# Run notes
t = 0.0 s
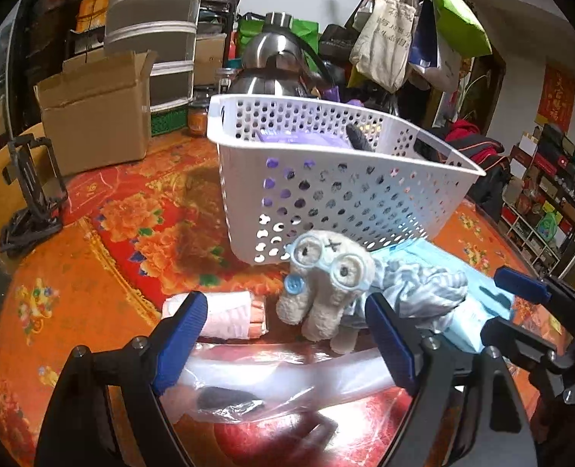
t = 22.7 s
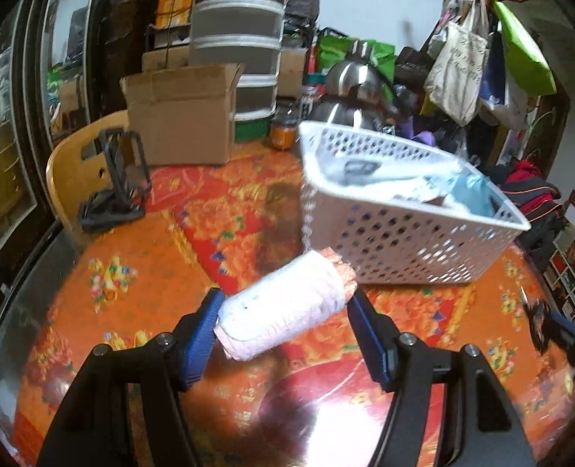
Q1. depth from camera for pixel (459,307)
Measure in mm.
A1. 237 mm

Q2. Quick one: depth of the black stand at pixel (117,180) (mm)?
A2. 246 mm

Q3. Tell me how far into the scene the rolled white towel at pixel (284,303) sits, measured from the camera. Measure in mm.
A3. 106 mm

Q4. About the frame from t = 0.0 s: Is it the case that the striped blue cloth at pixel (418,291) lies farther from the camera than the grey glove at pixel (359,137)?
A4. no

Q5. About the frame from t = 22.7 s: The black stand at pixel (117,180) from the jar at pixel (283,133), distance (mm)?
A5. 370 mm

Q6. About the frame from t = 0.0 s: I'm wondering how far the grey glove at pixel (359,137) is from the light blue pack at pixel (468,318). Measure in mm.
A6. 204 mm

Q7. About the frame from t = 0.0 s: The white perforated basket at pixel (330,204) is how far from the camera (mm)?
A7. 171 mm

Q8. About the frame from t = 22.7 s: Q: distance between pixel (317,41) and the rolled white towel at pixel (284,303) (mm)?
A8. 1249 mm

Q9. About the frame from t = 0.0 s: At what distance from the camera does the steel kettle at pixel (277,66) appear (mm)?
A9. 340 mm

